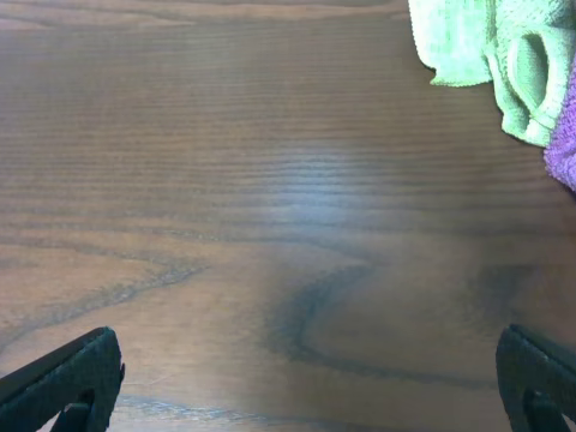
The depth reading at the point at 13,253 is 0.205 m.
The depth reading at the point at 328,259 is 0.193 m.
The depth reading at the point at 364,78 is 0.245 m.
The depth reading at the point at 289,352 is 0.176 m.
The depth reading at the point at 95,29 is 0.279 m.
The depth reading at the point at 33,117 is 0.246 m.
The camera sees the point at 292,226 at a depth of 0.203 m.
